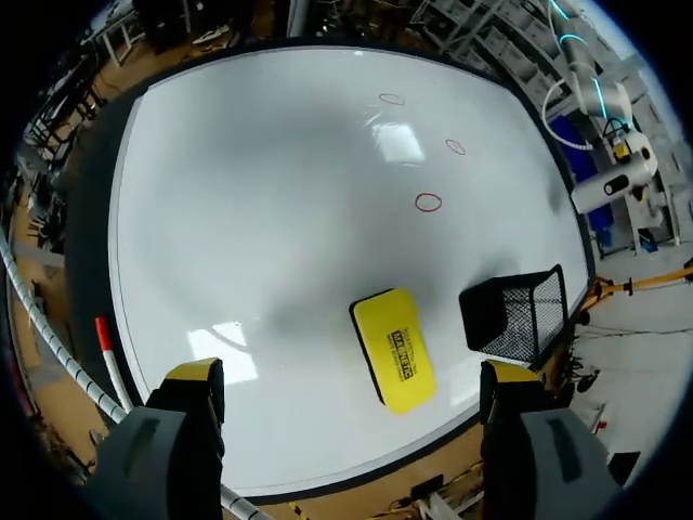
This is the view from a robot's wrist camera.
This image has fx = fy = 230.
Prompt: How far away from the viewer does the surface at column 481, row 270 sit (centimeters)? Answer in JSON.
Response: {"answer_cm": 24.4}

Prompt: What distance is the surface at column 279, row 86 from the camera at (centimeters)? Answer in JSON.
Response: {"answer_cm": 21.4}

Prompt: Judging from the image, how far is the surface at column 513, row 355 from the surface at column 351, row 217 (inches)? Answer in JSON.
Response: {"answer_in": 8.0}

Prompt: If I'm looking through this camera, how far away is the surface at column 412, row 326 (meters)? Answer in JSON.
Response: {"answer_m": 0.183}

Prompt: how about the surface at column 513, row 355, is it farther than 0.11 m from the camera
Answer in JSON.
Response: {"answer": true}

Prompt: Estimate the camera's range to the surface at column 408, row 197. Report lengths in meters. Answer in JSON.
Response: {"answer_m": 0.230}

